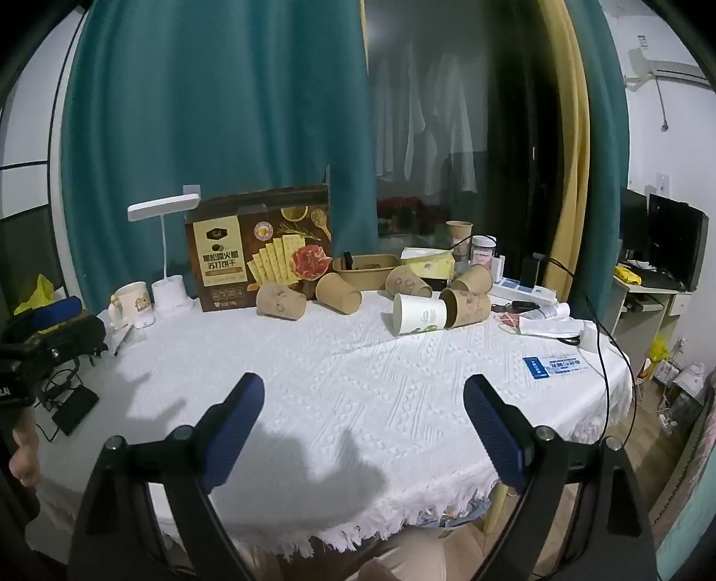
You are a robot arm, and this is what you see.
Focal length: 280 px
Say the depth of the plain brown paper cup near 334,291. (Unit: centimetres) 56.3
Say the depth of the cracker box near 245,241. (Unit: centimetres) 54.9
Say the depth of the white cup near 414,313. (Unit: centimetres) 45.2
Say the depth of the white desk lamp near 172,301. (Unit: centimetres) 58.3
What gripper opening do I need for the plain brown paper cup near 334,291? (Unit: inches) 2.4
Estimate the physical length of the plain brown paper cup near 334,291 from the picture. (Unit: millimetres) 99
